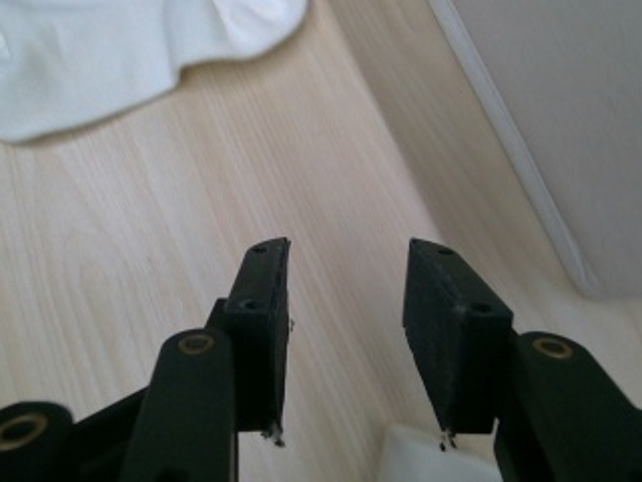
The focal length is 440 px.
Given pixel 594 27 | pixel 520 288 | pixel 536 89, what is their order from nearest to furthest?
pixel 594 27 < pixel 536 89 < pixel 520 288

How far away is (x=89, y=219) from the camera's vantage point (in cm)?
16.9

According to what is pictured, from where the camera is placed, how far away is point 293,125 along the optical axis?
0.574 feet

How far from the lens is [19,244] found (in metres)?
0.17

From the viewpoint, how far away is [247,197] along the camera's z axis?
0.17m

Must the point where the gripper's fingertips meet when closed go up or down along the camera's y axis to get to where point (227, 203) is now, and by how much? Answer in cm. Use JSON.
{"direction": "up", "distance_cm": 2.1}

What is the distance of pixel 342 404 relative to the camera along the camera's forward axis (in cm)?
16.0

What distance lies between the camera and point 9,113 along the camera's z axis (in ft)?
0.56

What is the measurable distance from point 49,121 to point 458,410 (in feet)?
0.61

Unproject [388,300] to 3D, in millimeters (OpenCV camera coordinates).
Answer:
(25, 22, 165)

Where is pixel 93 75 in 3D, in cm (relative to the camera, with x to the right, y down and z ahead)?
(-9.5, -6.9, 17.8)

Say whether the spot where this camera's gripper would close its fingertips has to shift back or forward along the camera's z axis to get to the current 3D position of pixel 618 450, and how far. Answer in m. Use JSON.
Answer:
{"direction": "back", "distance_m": 0.063}

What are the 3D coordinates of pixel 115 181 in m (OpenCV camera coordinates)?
(-0.082, -0.024, 0.171)

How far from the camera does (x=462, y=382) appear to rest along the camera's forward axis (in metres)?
0.07

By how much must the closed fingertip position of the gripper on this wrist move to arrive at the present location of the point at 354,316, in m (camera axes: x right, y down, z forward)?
(0.008, 0.022, 0.052)

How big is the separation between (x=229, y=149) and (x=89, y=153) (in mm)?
57

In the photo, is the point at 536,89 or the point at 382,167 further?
the point at 382,167

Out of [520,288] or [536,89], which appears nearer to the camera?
[536,89]

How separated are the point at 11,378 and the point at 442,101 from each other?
0.20 m

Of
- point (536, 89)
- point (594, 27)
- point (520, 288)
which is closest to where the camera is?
point (594, 27)

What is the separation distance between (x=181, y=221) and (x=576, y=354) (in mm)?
140

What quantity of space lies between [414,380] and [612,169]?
0.09 m

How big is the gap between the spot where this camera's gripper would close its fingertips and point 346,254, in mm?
55

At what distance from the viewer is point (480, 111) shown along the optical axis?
176mm

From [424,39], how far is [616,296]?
12.0 centimetres

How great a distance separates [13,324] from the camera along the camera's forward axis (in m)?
0.16
